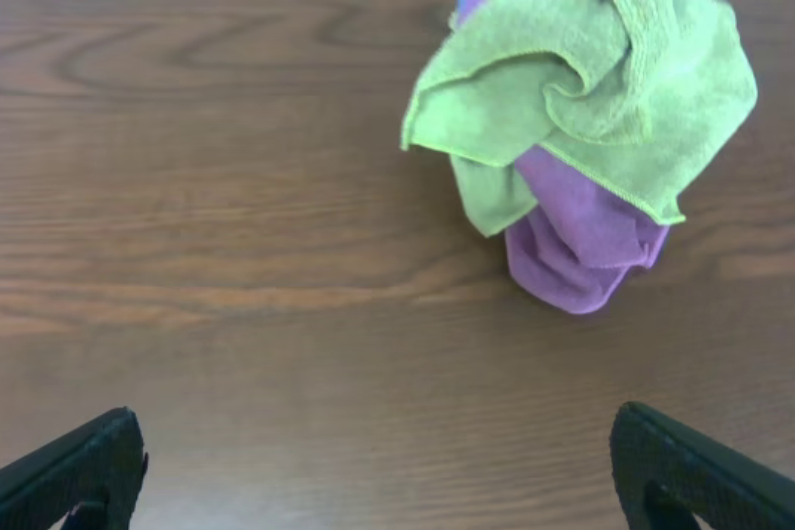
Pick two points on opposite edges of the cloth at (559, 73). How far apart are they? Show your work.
True span ≈ 20.0 cm
Opposite edges: (446, 40), (737, 126)
Span in the image = √((737 - 446)² + (126 - 40)²) = 303 px
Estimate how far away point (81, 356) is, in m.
0.342
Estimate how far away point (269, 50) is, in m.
0.434
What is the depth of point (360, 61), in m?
0.426
